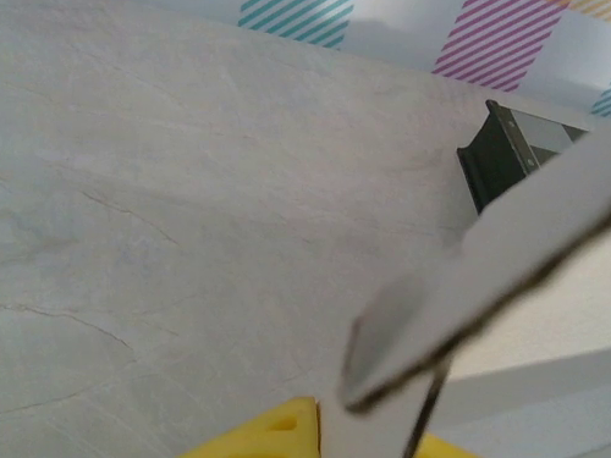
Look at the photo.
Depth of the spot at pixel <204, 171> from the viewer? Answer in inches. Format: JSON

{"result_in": 10.0}

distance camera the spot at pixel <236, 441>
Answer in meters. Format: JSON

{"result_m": 0.073}

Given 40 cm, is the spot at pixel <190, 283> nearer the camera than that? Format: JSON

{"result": true}

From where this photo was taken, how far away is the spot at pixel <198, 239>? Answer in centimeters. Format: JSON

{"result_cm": 22.0}

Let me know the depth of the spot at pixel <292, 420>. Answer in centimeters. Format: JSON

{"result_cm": 8.0}

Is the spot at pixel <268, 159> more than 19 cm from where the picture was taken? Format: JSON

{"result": true}

